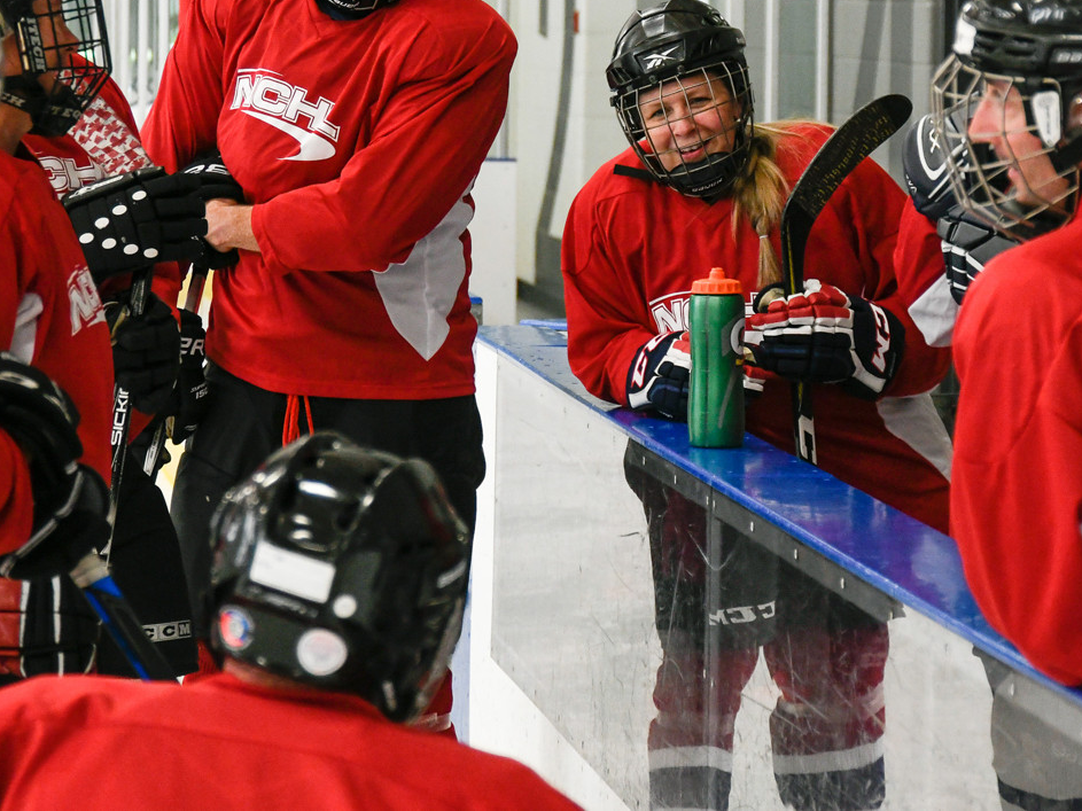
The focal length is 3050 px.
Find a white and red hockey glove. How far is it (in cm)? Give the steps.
Position in the image: (826, 338)
Endpoints: (746, 325), (902, 352)
Size in the image = sqrt((902 - 746)^2 + (352 - 325)^2) = 158 px
Actual size: about 21.3 cm
Distance from the camera = focal length * actual size / size in the image = 3050 * 21.3 / 158 = 411.2 cm
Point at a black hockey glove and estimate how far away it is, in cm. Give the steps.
Position in the image: (46, 465)
Endpoints: (12, 357), (67, 572)
Size in the image = sqrt((67 - 12)^2 + (572 - 357)^2) = 222 px
Actual size: about 23.2 cm
Distance from the camera = focal length * actual size / size in the image = 3050 * 23.2 / 222 = 318.7 cm
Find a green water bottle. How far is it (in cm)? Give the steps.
Position in the image: (716, 361)
Endpoints: (716, 267), (716, 446)
Size in the image = 446 - 267 = 179 px
Actual size: about 24.0 cm
Distance from the camera = focal length * actual size / size in the image = 3050 * 24.0 / 179 = 408.9 cm
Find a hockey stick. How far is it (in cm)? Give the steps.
Position in the image: (810, 205)
Endpoints: (796, 453), (865, 104)
Size in the image = sqrt((865 - 796)^2 + (453 - 104)^2) = 356 px
Actual size: about 49.1 cm
Distance from the camera = focal length * actual size / size in the image = 3050 * 49.1 / 356 = 420.7 cm
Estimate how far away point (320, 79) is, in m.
4.421
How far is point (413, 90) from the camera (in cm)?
440.1
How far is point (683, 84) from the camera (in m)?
4.285
